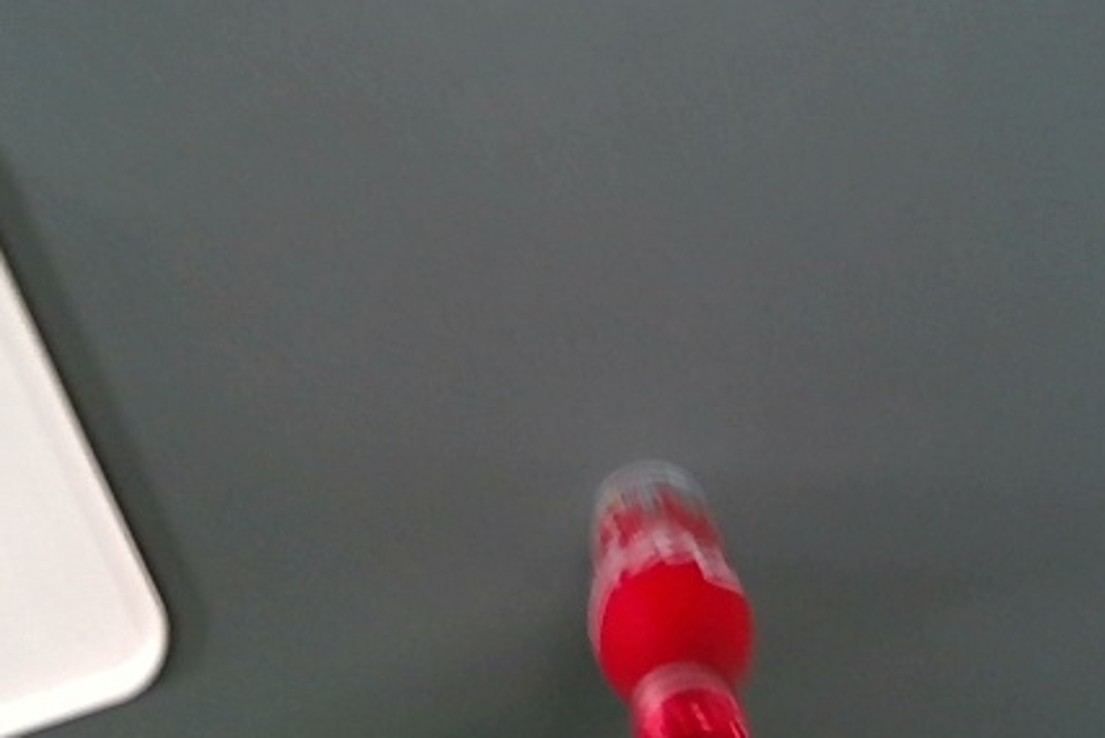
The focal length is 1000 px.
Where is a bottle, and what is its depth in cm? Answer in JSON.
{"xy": [671, 627], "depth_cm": 29.3}
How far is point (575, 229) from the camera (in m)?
0.404
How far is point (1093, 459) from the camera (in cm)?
42.5
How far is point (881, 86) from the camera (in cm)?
39.4
